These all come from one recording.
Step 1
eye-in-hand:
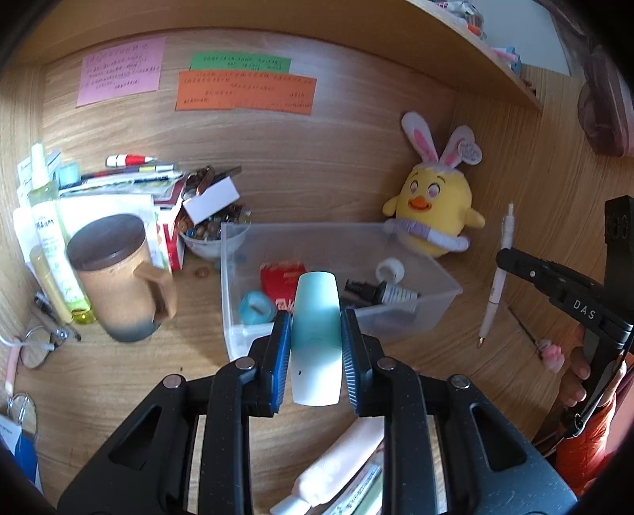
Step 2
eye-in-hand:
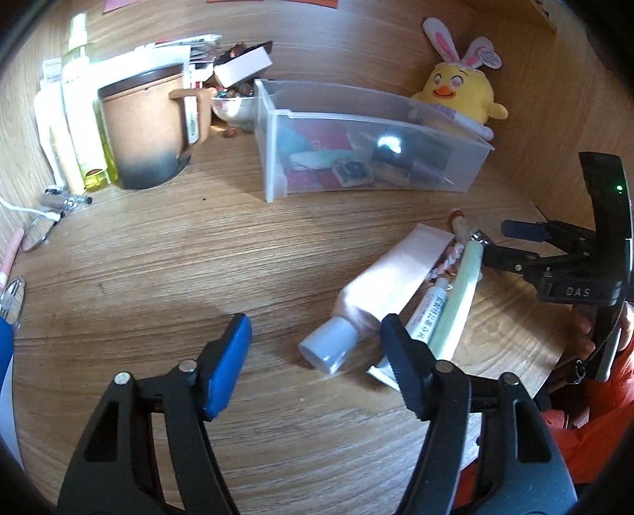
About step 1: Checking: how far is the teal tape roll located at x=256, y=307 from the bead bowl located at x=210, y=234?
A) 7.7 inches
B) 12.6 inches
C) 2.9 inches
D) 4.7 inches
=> D
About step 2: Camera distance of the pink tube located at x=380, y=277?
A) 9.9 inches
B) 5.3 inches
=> B
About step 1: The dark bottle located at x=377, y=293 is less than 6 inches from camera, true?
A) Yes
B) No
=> B
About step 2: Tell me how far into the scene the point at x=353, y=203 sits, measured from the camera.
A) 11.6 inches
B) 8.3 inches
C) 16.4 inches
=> B
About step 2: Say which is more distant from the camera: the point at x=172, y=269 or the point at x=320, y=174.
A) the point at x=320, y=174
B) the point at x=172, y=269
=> A
